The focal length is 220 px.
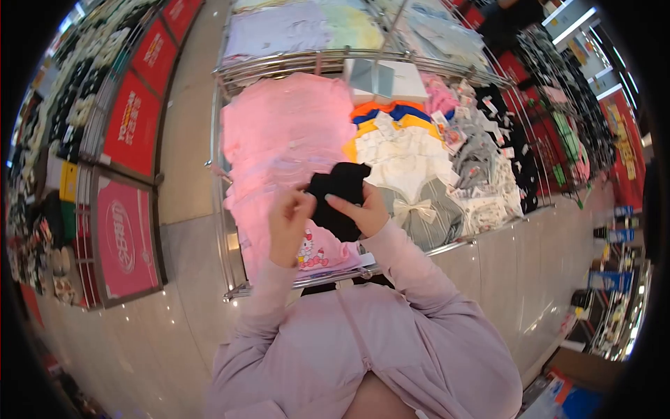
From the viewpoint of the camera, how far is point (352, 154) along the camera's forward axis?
0.63 metres

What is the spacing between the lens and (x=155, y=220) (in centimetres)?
114.3

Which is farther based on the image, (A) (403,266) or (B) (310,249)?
(B) (310,249)

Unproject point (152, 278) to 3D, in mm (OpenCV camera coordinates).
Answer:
(-1225, 452, 1002)

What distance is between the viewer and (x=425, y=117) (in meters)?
0.72

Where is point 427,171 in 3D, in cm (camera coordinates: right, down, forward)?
(31.8, -13.6, 67.6)

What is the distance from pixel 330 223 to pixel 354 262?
0.819ft

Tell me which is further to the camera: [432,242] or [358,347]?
[432,242]

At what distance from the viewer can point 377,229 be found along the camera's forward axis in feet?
1.00

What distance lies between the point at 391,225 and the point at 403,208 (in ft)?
1.24

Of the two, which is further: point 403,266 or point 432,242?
point 432,242

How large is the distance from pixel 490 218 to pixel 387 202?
435 millimetres

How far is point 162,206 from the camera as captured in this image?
128.9 cm

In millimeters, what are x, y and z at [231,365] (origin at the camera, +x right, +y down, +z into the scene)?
(-157, 237, 237)

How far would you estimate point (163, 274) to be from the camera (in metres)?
1.18

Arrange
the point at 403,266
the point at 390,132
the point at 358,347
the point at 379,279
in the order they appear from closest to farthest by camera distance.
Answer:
the point at 358,347, the point at 403,266, the point at 379,279, the point at 390,132

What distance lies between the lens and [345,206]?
31.3cm

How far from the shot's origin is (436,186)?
673 millimetres

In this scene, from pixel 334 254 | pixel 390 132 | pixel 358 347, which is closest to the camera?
pixel 358 347

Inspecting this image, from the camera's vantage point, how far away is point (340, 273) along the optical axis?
58.3 cm

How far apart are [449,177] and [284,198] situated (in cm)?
61.2

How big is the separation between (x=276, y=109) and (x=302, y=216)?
20.66 inches

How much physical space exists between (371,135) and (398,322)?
22.32 inches
